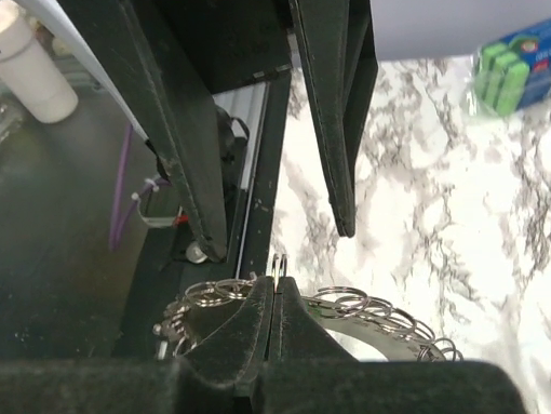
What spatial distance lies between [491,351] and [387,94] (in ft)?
1.26

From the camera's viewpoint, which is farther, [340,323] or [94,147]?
[94,147]

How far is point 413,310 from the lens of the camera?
431mm

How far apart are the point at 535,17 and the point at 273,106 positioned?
405 mm

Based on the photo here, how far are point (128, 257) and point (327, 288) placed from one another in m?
0.26

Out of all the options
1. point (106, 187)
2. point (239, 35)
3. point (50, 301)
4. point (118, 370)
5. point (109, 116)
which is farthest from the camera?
point (109, 116)

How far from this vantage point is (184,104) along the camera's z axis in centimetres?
15.0

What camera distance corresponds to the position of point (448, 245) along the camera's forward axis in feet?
1.52

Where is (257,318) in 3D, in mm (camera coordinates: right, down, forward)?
(-4, 27, 102)

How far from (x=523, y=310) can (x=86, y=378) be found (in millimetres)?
467

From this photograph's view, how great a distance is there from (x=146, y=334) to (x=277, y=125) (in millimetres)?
338

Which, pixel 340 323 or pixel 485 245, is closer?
pixel 340 323

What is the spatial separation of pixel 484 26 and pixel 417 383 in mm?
733

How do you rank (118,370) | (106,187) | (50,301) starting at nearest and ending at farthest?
(118,370)
(50,301)
(106,187)

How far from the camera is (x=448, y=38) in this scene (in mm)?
656

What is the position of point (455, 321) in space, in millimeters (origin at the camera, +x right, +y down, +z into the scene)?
(182, 116, 416)

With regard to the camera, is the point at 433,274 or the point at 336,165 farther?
the point at 433,274

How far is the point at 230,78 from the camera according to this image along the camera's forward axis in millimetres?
182

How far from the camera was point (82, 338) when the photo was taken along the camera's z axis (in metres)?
0.48

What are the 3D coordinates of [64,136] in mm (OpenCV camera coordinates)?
(-339, -112, 700)

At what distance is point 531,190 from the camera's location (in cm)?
48.4

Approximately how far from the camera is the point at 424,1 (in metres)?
0.62

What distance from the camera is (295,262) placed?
491 mm
